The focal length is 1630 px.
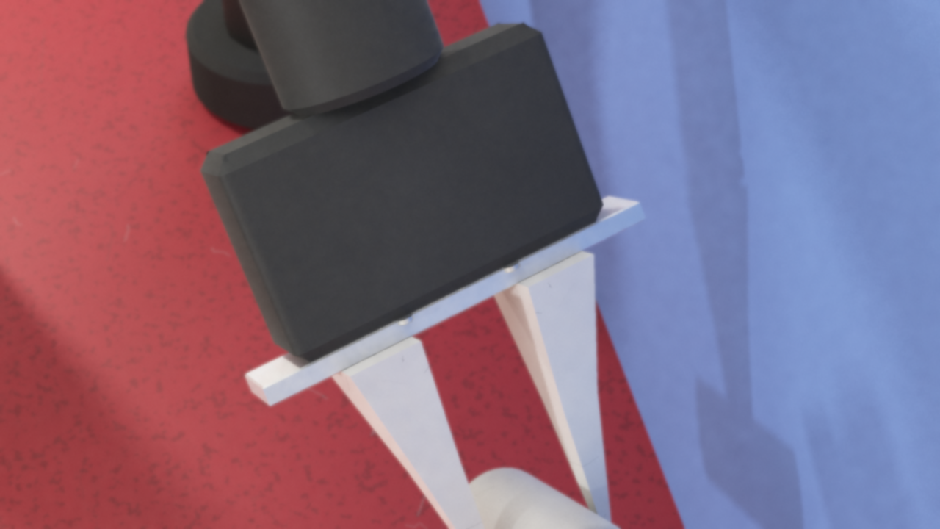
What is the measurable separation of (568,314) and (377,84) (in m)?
0.089

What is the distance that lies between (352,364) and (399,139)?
0.061m

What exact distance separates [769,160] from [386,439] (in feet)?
0.442

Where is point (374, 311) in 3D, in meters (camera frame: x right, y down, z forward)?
(-0.025, 0.012, 0.436)

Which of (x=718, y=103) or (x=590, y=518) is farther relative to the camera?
(x=718, y=103)

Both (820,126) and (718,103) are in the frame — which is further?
(718,103)

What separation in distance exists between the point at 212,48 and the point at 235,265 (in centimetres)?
11.9

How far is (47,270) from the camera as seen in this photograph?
0.711 meters

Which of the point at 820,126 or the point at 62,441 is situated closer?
the point at 820,126

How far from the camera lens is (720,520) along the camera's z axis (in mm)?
564

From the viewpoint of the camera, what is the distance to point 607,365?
0.672 m

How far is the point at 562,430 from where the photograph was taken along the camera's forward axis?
476 millimetres

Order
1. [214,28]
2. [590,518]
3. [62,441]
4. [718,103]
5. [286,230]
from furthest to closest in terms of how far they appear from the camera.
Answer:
[214,28], [62,441], [718,103], [590,518], [286,230]

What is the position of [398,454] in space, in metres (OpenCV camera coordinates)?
(-0.020, 0.053, 0.459)

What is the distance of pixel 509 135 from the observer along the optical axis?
445 millimetres

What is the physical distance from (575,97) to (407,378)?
0.889ft

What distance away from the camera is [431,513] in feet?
2.021

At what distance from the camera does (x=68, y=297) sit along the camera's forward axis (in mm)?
699

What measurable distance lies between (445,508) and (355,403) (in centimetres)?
3.9

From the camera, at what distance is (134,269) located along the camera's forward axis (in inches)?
28.03

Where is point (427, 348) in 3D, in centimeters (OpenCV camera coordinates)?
(-1.8, 3.5, 67.8)

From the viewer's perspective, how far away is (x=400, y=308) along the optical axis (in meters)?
0.440

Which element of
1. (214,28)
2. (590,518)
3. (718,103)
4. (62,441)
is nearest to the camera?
(590,518)
